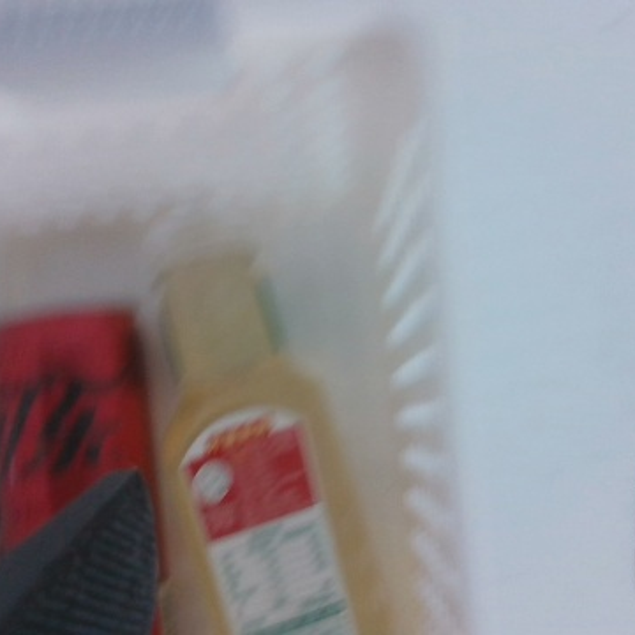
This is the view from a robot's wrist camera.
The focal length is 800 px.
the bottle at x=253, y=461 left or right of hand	left
